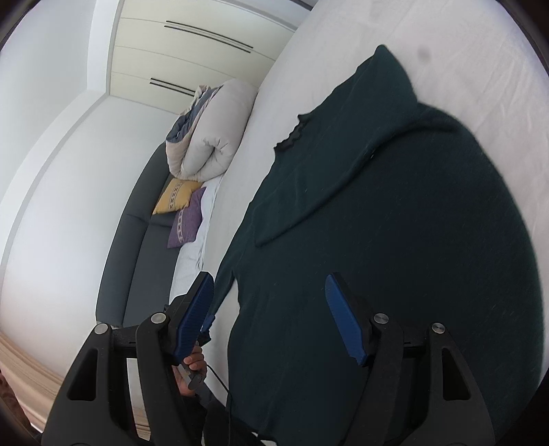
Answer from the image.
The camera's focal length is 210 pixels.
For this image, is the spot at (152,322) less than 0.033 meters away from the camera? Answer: no
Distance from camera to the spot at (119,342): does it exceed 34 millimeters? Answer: yes
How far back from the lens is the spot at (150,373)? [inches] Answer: ~1.8 inches
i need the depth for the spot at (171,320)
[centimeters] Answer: ~7.6 centimeters
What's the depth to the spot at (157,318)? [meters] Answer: ~0.073 meters
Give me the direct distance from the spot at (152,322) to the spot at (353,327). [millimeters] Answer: ~84 millimeters
